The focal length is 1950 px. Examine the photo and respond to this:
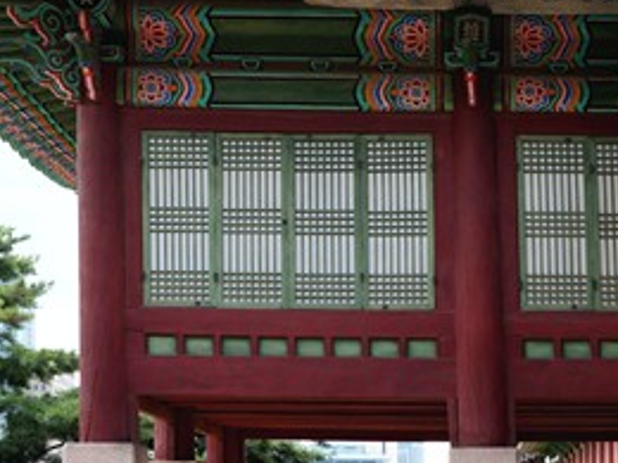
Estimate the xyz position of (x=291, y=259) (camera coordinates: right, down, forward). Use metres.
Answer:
(-0.14, 0.23, 15.52)

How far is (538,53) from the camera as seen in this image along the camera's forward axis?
15503 mm

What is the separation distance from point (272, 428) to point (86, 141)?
22.5ft

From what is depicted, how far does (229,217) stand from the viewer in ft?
51.0

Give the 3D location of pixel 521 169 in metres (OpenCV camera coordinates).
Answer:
(1.70, -0.49, 15.51)

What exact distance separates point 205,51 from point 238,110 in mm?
538

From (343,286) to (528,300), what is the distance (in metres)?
1.47

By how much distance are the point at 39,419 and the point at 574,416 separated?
13482 mm

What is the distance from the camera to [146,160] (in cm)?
1559

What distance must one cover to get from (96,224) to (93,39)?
1438mm

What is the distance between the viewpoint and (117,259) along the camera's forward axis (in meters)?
15.4

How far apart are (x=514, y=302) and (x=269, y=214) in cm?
207

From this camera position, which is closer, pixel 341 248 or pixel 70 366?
pixel 341 248

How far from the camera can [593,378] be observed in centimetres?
1534

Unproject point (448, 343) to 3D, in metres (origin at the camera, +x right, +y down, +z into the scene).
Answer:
(1.10, 0.88, 15.35)

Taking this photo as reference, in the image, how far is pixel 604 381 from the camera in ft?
50.4

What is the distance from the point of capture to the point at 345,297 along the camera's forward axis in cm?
1546

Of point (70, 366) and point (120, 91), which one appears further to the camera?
point (70, 366)

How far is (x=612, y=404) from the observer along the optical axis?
16.5 m

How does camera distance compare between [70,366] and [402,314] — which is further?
[70,366]

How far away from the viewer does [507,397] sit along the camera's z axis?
600 inches
